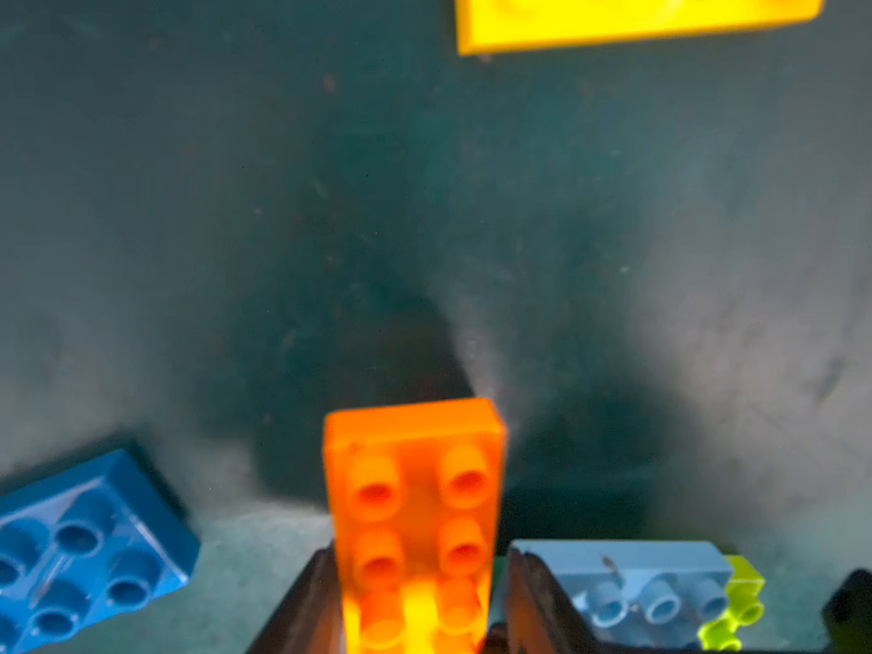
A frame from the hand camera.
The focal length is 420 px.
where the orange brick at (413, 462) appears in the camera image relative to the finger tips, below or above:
above
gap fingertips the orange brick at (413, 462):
33 mm
